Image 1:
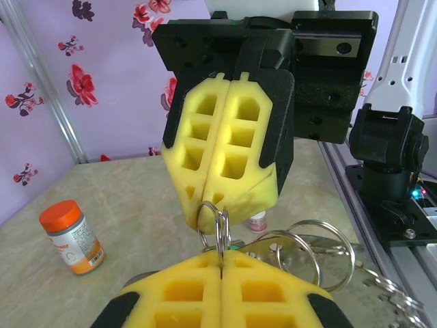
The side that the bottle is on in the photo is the left.
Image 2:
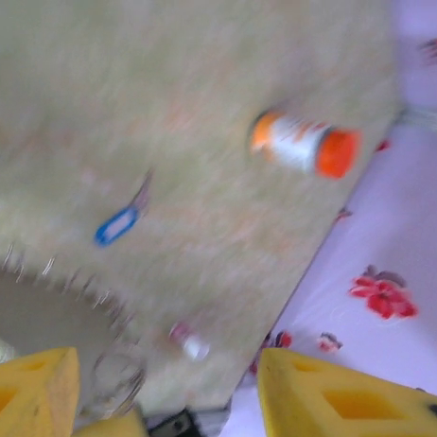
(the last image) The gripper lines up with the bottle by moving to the right.
